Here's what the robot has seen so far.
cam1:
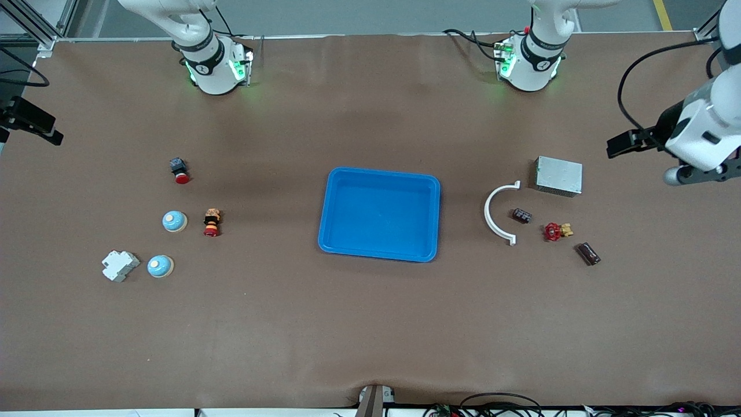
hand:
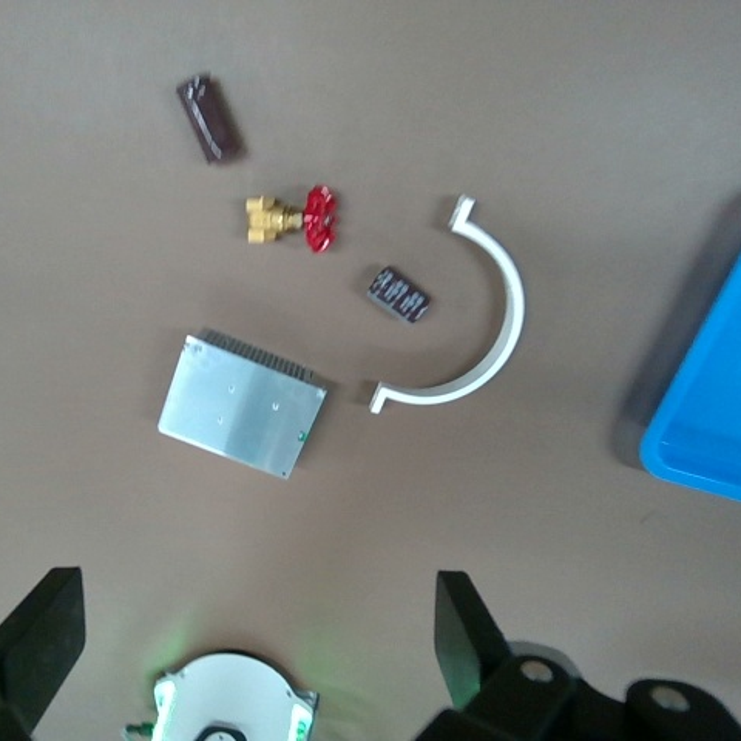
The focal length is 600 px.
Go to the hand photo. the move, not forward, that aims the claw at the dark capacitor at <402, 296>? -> 9.7 cm right and 10.0 cm up.
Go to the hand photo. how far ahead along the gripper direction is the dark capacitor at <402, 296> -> 34.4 cm along the approach axis.
